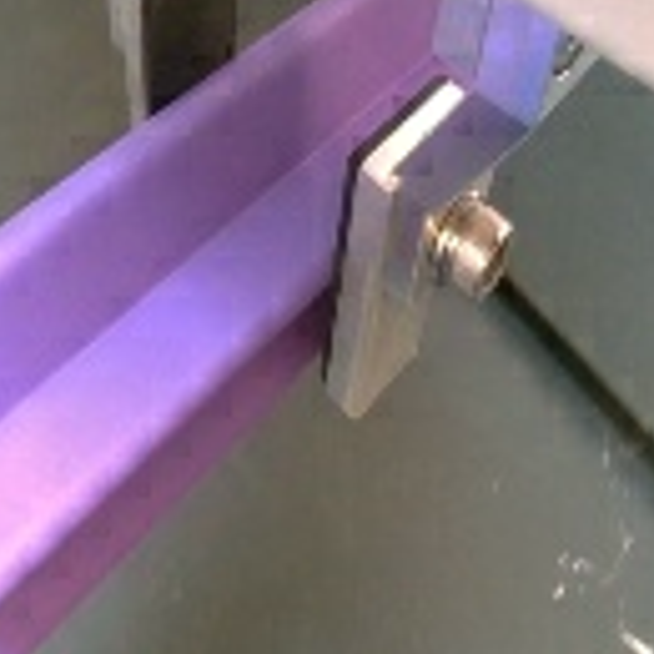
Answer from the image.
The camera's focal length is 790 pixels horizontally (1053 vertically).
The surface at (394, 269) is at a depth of 0.122 m.
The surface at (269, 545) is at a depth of 0.240 m.
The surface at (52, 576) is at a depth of 0.107 m.
